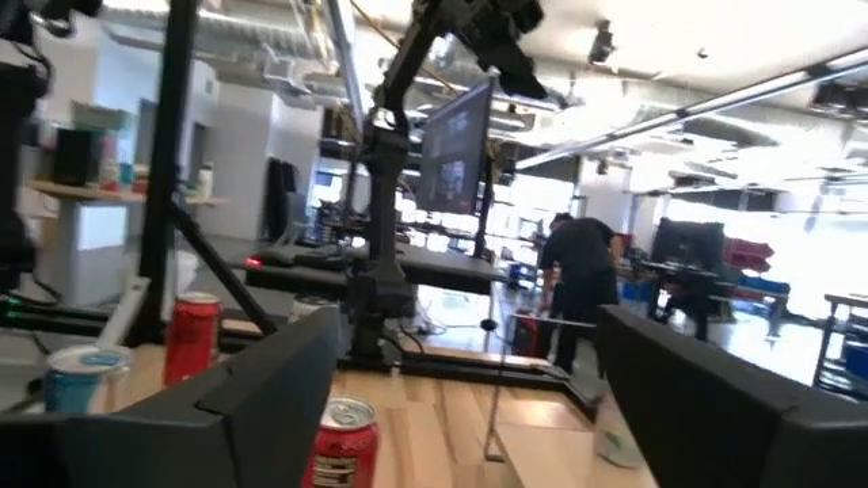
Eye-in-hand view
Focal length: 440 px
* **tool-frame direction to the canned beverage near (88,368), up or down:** down
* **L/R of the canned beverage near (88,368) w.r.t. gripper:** left
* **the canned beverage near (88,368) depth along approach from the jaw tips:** 16.9 centimetres
